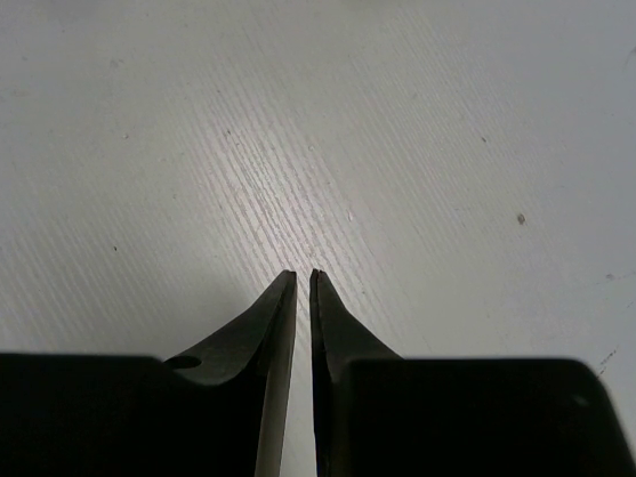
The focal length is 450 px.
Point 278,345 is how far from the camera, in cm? 8.7 centimeters
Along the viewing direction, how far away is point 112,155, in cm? 23.5 centimeters
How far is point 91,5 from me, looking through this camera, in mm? 242 millimeters
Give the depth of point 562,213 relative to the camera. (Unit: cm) 28.7 centimeters
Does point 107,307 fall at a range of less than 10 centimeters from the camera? no
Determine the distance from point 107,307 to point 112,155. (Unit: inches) 3.1 inches
